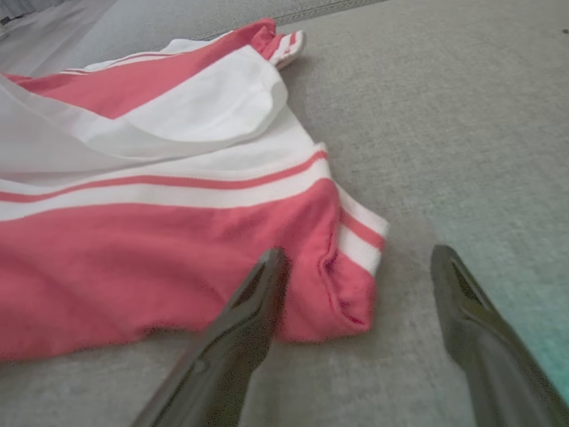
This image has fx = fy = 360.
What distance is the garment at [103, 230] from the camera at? 11.2cm
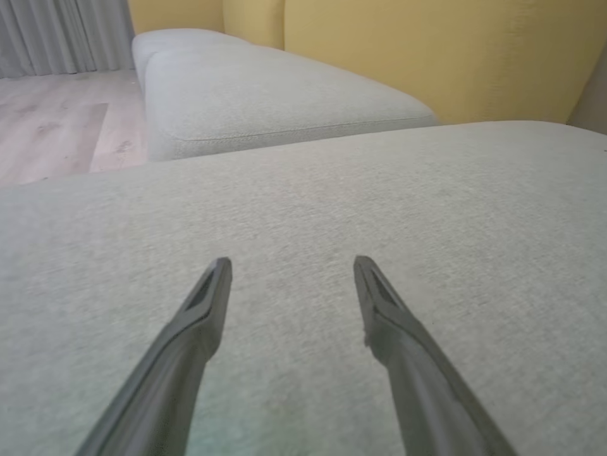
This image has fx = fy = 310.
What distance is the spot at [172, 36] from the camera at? 157.7cm
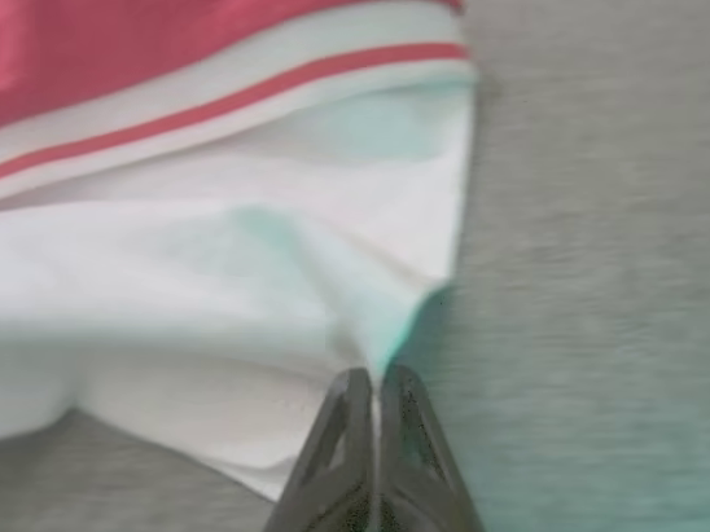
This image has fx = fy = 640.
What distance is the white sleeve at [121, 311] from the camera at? 10.4cm
